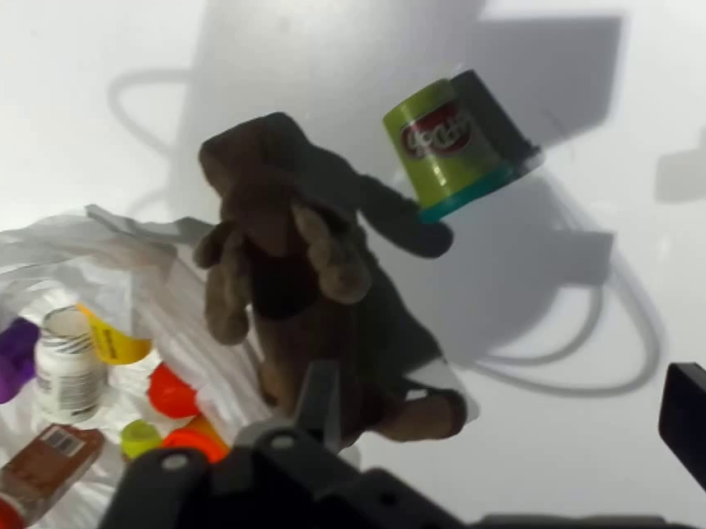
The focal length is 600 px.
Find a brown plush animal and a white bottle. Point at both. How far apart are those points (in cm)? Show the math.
Brown plush animal: at (282, 256), depth: about 31.9 cm
White bottle: at (69, 367), depth: about 43.1 cm
Offset in the image plane: about 18.5 cm
Depth offset = 43.1 - 31.9 = 11.2 cm
Total distance = sqrt(offset in the image plane^2 + depth offset^2) = sqrt(18.5^2 + 11.2^2) = 21.6 cm
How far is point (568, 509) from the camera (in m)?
0.431
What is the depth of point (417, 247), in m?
0.359
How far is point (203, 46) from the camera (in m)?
0.334
